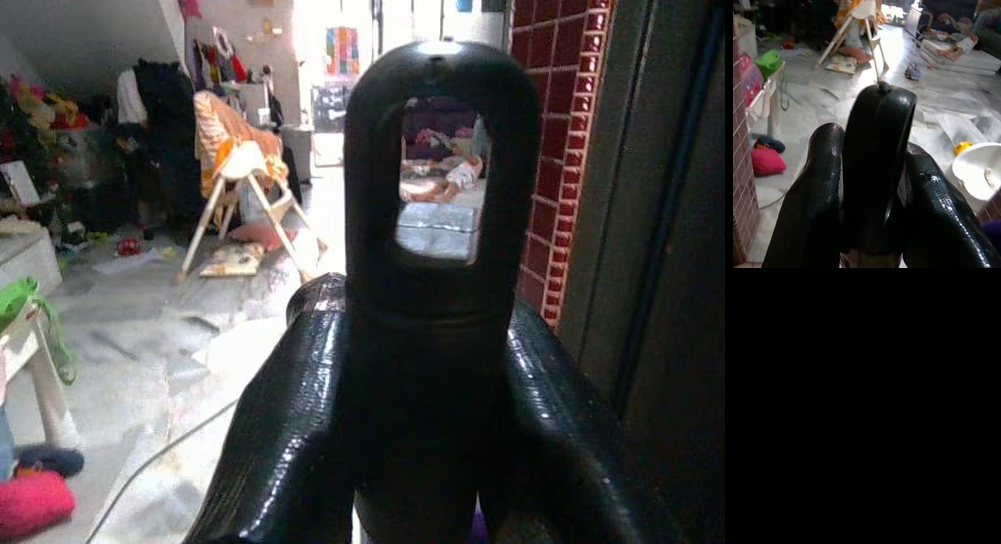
- From where the camera stands, is the white basin located at (x=986, y=170) or the surface at (x=740, y=205) closer?
= surface at (x=740, y=205)
- How far off is the white basin located at (x=986, y=170) from the surface at (x=750, y=72) (centimeters)? Number only.
= 124.3
- Which would the camera see as farther away: the surface at (x=986, y=136) or the surface at (x=776, y=131)?
= surface at (x=986, y=136)
- The surface at (x=750, y=72) — depth (centimeters)? Number only.
= 78.4
- What is the depth value of the surface at (x=883, y=247) (centimeters)? Number only.
= 6.7
- Along the viewing direction, how far away is the surface at (x=991, y=188) (centimeters)? Number only.
= 120.7
